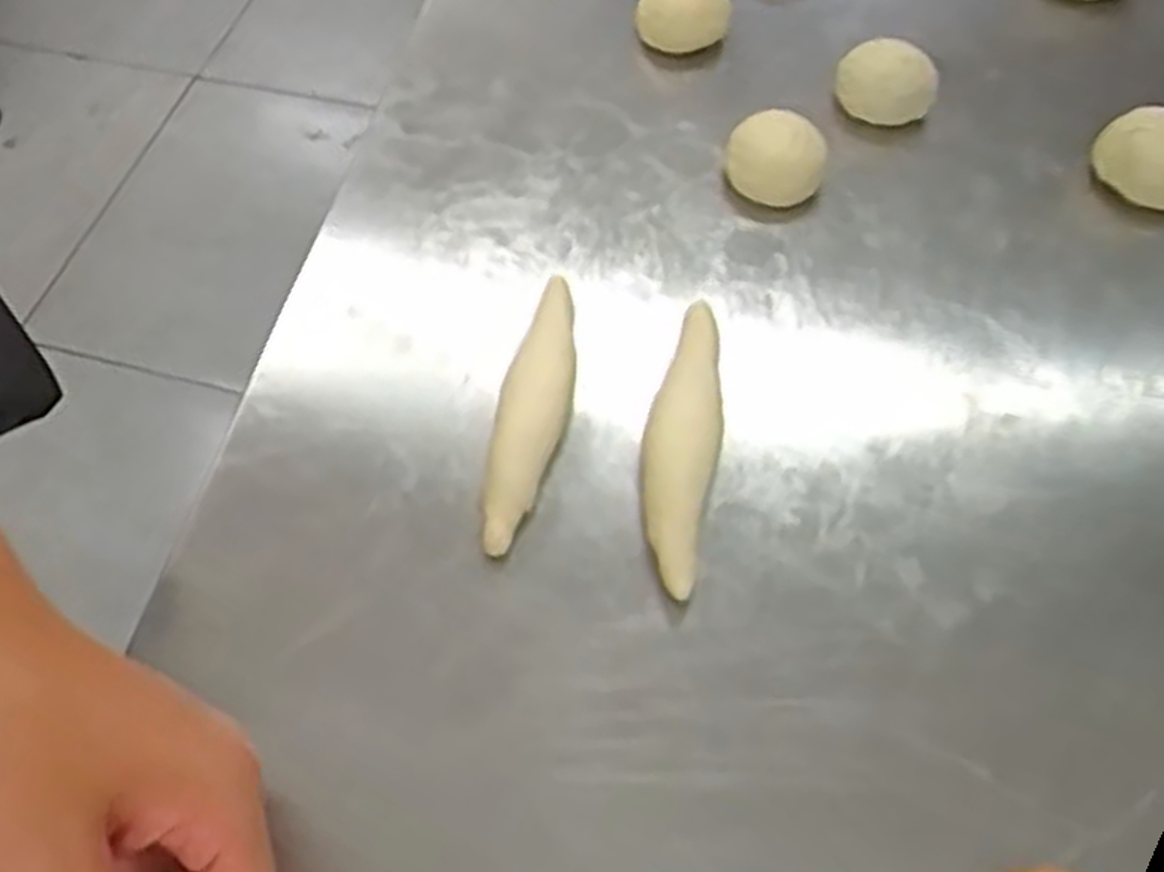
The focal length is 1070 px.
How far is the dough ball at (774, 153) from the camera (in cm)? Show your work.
Edges: (723, 159), (827, 159)
Real size ≈ 5.3 cm
Apparent size = 827 - 723 = 104 px
Depth = focal length · real size / apparent size = 1070 · 5.3 / 104 = 54.5 cm
